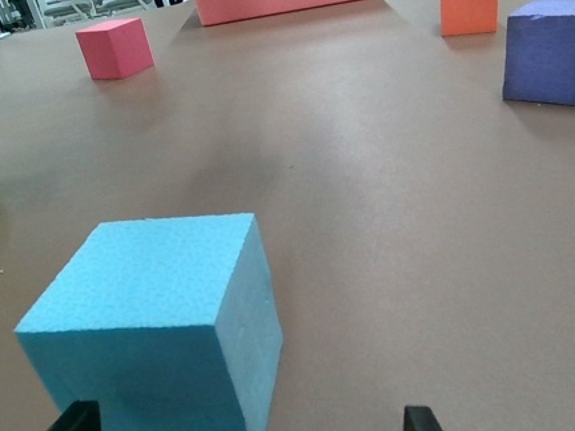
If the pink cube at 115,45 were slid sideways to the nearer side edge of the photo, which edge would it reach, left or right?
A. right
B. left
B
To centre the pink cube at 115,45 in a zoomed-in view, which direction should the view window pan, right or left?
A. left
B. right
A
